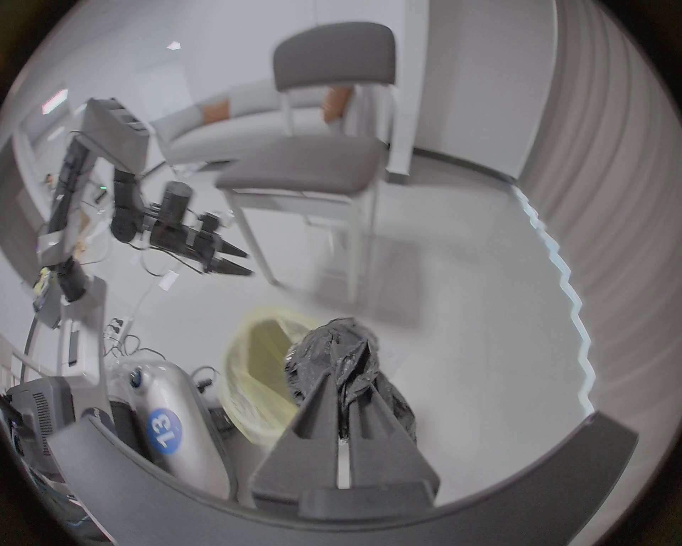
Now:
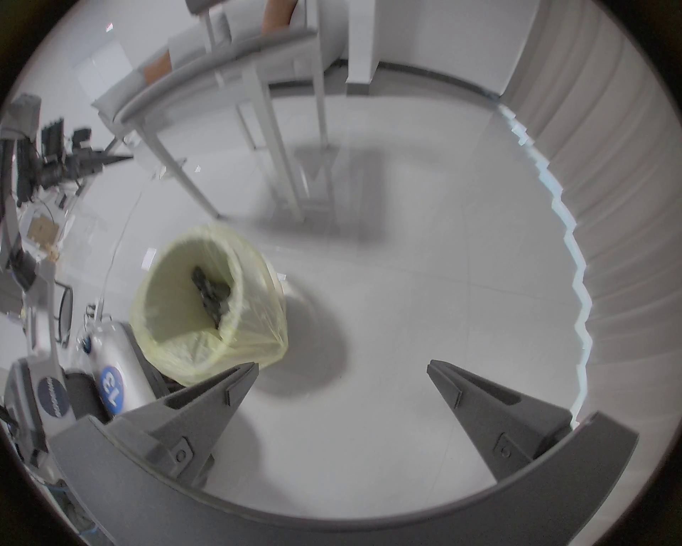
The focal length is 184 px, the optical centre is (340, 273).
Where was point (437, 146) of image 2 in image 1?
[462, 239]
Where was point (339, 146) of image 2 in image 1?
[381, 236]
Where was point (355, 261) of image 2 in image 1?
[395, 343]
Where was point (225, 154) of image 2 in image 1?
[280, 222]
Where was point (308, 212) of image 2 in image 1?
[358, 296]
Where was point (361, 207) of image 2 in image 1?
[401, 296]
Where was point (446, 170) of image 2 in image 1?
[470, 263]
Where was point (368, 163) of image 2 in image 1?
[407, 255]
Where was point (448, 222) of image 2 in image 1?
[470, 311]
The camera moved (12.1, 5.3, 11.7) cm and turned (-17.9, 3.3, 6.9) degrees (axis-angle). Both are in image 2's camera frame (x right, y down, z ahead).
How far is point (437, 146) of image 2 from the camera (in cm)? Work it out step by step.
Match in image 1: (462, 239)
Lens distortion: too large to triangulate
Estimated depth ≈ 64.5 cm
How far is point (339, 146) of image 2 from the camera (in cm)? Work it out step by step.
Match in image 1: (381, 236)
Lens distortion: too large to triangulate
Estimated depth ≈ 64.7 cm
